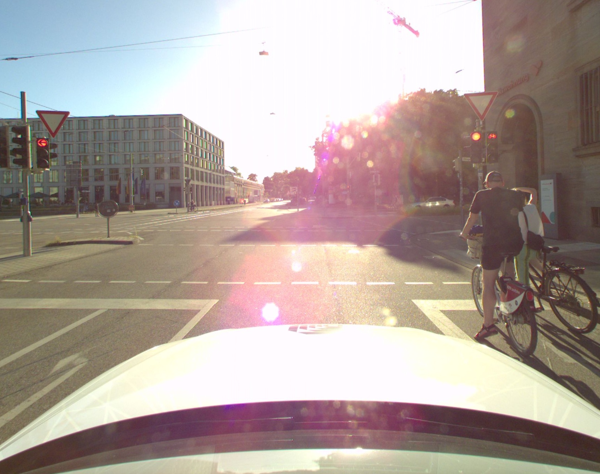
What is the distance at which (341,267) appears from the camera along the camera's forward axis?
7913 mm

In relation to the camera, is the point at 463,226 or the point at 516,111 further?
the point at 516,111

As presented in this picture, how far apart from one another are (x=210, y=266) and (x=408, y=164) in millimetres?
37946

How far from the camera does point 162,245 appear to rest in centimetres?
1159

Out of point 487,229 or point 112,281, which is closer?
point 487,229

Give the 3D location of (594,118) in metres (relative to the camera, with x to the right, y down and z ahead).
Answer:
(7.76, -3.06, 8.26)

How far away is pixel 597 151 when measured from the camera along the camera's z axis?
8244 mm

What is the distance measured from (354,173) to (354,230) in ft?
93.5

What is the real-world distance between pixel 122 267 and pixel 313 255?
468 centimetres

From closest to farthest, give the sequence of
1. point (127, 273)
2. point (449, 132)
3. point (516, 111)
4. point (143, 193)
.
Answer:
point (127, 273)
point (516, 111)
point (449, 132)
point (143, 193)

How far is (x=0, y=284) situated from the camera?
21.6 feet

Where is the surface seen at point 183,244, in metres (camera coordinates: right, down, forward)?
(-4.04, 0.21, 11.91)

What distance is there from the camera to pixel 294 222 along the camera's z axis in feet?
70.0

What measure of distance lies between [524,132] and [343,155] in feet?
107

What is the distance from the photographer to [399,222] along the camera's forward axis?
64.4 ft

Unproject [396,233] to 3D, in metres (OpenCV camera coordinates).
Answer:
(4.27, -0.19, 14.80)

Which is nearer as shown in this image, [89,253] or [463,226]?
[463,226]

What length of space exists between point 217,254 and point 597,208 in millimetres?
10419

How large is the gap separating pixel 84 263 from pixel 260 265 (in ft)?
14.4

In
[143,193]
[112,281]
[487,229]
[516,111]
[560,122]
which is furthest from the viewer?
[143,193]

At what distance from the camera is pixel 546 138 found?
10.2 meters

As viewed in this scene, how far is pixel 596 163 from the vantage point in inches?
332

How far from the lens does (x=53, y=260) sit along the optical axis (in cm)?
879
